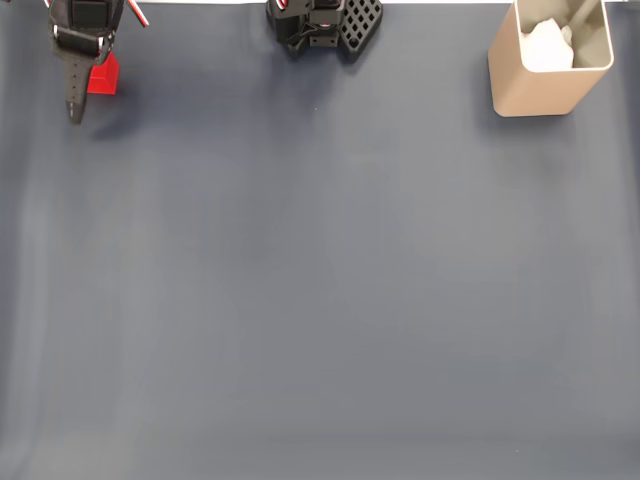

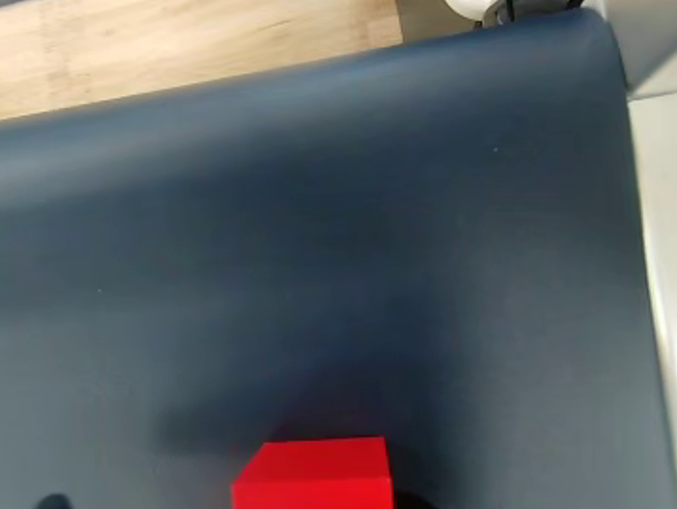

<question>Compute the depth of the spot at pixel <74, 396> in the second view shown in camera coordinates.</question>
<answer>124 millimeters.</answer>
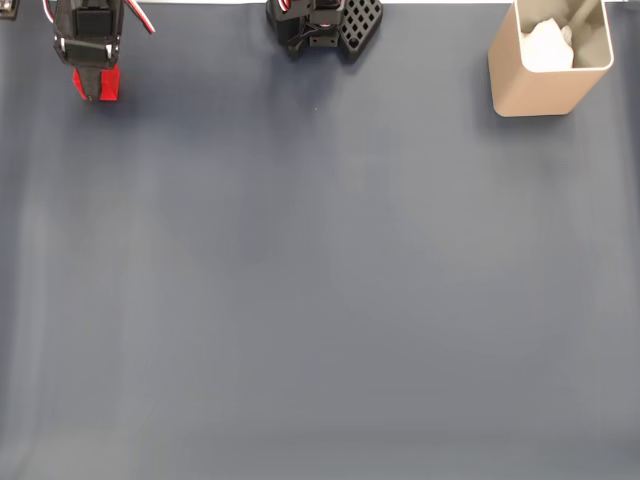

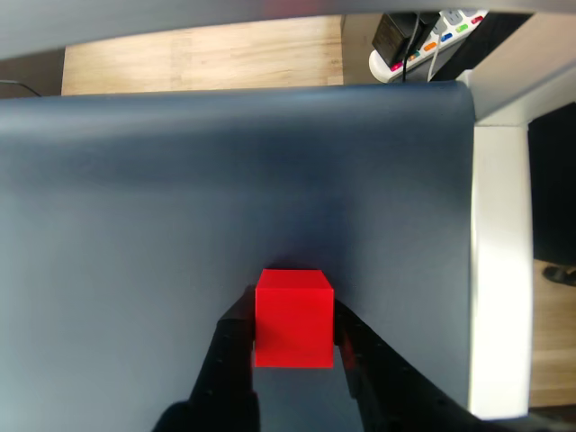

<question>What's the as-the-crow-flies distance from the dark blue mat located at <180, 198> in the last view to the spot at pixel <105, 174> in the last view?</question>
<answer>47 millimeters.</answer>
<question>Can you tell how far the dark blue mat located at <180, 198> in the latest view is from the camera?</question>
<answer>134 millimeters.</answer>
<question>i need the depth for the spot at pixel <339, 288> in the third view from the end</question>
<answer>127 millimeters.</answer>
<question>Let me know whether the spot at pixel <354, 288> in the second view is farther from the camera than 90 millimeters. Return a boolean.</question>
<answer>True</answer>
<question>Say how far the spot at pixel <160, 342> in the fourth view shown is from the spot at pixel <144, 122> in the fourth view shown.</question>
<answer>136 millimeters.</answer>
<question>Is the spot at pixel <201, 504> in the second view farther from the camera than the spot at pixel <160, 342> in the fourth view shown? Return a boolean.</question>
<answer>False</answer>
